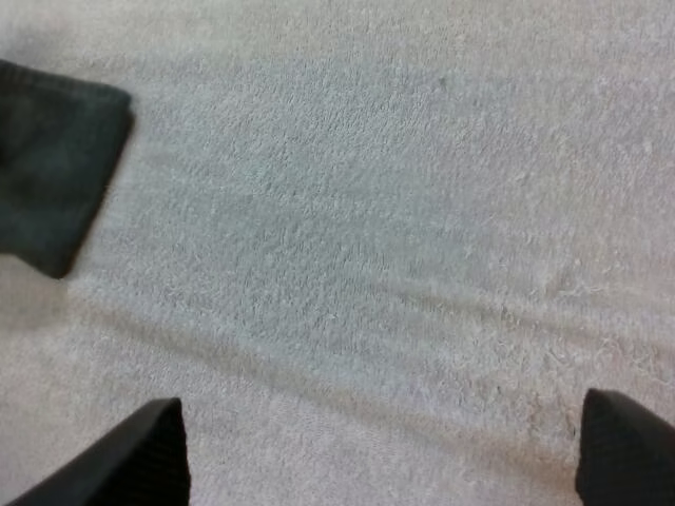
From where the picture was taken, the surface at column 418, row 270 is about 0.382 meters away.
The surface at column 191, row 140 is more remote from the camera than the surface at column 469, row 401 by 0.135 meters.
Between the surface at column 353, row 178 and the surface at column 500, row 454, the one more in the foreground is the surface at column 500, row 454.
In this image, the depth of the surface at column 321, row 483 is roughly 0.367 meters.
